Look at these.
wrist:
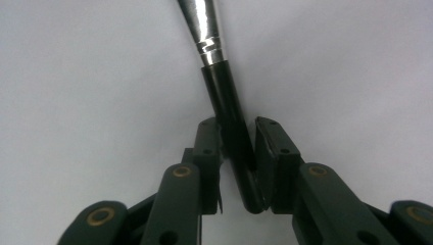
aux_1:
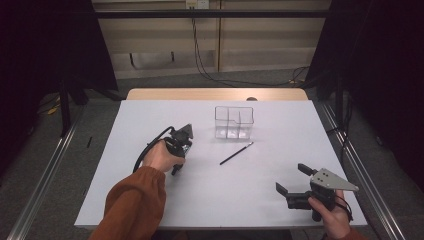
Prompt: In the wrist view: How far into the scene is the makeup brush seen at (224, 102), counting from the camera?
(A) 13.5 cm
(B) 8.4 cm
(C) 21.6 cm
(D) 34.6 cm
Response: (B)

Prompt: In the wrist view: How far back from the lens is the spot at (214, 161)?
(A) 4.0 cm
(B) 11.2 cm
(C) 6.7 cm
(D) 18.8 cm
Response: (C)

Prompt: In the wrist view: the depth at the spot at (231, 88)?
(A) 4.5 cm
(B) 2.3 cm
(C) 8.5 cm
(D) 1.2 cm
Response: (C)

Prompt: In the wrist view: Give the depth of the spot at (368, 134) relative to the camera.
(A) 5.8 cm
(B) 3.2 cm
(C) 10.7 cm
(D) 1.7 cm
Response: (C)

